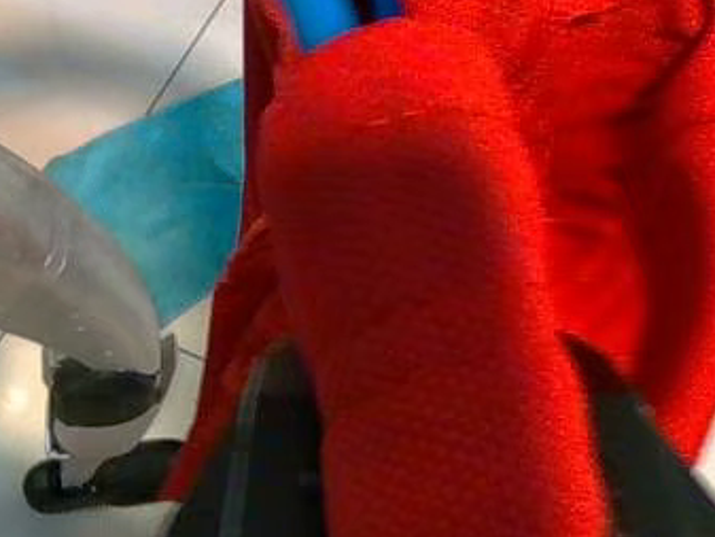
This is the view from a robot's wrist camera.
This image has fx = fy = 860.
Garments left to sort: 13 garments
Point (618, 506) is how far from the camera in cm? Answer: 6.7 centimetres
Can you see whether point (329, 482) or point (709, 279) is farther from the camera? Answer: point (709, 279)
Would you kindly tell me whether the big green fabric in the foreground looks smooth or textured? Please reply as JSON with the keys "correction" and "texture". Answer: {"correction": "The big fabric in the foreground is red, not green.", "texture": "textured"}
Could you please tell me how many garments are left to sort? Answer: There are 13 garments left to sort.
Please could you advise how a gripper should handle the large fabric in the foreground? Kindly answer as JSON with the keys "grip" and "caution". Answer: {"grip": "Pinch a fold gently but firmly and lift slowly.", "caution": "Avoid pulling hard, so the fabric does not stretch or snag."}
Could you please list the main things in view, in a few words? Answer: Red fabric, blue pieces, teal item, tiled floor
